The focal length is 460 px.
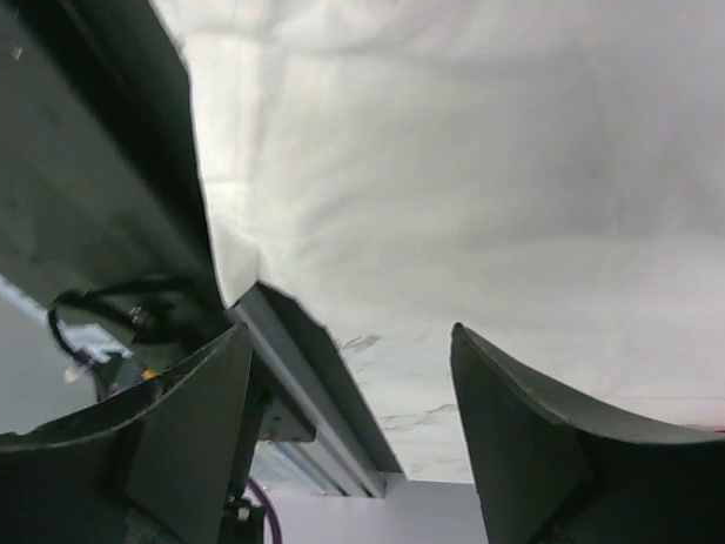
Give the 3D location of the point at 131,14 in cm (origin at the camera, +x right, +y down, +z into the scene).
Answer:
(-6.7, -7.4, 13.0)

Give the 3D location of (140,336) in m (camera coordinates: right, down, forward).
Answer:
(-0.125, 0.036, 0.255)

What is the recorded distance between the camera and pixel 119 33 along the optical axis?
134 mm

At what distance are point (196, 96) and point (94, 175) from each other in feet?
0.19

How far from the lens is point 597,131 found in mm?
134

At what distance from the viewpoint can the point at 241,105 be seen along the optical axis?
0.14 meters

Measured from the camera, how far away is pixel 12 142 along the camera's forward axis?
0.512ft

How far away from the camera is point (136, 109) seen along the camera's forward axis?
153 mm

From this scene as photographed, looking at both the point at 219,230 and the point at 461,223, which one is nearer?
the point at 461,223

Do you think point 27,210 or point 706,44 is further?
point 27,210

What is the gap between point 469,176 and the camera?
15.2cm

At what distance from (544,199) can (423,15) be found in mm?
74

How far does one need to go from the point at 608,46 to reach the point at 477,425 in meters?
0.10

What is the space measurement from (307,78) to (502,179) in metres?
0.07

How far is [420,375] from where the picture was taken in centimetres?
26.9

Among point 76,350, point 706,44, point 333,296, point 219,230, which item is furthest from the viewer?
point 76,350

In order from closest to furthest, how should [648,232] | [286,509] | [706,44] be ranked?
1. [706,44]
2. [648,232]
3. [286,509]

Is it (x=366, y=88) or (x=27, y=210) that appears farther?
(x=27, y=210)

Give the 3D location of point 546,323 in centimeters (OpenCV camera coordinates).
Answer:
(8.5, 2.4, 21.3)

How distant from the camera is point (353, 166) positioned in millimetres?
154

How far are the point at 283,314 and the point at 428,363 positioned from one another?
0.09 m

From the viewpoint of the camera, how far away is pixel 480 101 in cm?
13.1

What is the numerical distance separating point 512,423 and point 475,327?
0.13 meters
